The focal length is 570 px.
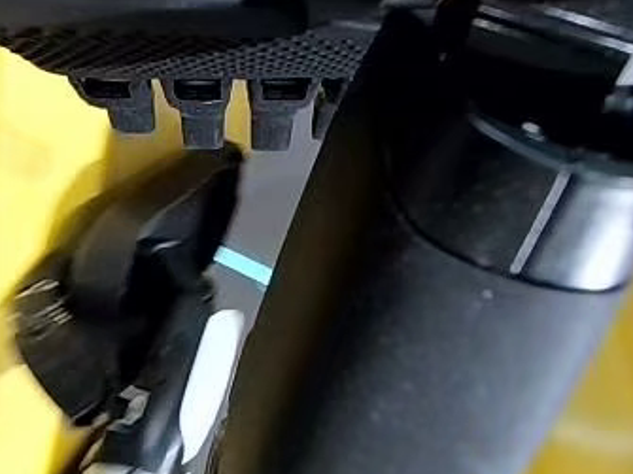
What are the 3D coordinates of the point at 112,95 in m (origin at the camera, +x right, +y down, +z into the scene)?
(-0.042, -0.029, 0.112)

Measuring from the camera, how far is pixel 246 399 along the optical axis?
94 mm

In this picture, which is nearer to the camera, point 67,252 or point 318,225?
point 318,225

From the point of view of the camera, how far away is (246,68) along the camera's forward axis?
0.094 metres

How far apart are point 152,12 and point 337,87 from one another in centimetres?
6.2

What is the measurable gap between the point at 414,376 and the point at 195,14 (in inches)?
2.06

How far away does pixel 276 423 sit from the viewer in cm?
8.7

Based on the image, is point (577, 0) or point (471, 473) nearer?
point (577, 0)

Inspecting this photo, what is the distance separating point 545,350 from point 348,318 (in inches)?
0.91

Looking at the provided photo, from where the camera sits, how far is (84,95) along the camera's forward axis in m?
0.112

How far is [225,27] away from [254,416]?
0.191 ft

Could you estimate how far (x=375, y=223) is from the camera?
69 mm

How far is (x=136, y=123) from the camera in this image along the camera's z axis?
12.6cm

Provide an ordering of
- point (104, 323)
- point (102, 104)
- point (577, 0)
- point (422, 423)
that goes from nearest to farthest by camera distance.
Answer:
point (577, 0), point (422, 423), point (102, 104), point (104, 323)

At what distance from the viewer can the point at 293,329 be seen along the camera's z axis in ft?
0.271

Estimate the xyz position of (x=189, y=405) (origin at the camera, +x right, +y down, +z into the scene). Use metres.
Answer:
(-0.078, 0.102, 0.355)

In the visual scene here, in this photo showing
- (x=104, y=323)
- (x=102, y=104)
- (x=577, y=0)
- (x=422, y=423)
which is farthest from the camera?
(x=104, y=323)

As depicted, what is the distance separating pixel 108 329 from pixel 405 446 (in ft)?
1.016

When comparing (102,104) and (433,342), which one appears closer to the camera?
(433,342)

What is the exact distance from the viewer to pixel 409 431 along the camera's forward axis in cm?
8.1

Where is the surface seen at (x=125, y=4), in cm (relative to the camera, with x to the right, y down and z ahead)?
(-2.2, -2.6, 6.1)

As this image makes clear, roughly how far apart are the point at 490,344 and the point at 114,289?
320 millimetres

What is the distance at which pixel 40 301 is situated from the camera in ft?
1.170
